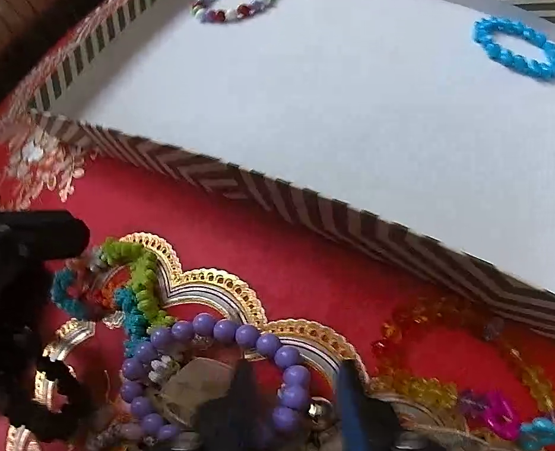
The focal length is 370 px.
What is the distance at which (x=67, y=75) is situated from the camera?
218 millimetres

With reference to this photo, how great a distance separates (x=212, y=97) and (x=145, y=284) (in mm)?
117

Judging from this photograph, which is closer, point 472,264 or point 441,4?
point 472,264

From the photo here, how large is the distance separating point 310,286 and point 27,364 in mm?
159

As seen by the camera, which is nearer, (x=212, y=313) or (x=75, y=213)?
(x=212, y=313)

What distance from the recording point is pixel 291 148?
0.175 m

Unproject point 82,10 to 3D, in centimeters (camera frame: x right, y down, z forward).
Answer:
(-29.7, -34.4, 43.7)

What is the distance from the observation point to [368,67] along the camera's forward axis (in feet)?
0.633

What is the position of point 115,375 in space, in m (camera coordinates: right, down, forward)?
(-0.074, 0.065, 0.144)

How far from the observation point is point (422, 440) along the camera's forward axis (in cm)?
6.9

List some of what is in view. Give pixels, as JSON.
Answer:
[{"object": "purple bead bracelet", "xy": [226, 330]}, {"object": "amber bead strand", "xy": [422, 386]}, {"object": "black bracelet", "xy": [66, 413]}]

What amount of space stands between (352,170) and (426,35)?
0.404 ft

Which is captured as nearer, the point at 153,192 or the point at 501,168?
the point at 501,168

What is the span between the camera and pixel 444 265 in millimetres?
109

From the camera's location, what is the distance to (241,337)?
0.428ft

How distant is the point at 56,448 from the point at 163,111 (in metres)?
0.197

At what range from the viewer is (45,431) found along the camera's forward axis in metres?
0.126

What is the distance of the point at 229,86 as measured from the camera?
0.206 meters
